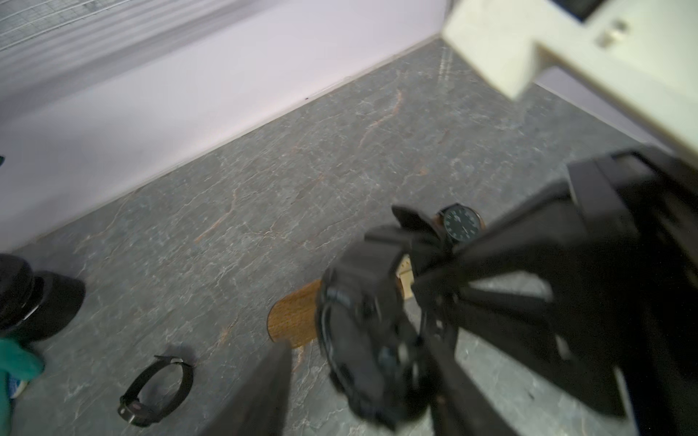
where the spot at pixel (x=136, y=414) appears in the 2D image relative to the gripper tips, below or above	Below.
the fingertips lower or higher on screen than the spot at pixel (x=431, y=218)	Lower.
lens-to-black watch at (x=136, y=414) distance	274 mm.
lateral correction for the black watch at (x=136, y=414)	Left.
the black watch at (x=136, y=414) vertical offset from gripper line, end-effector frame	222 mm down.
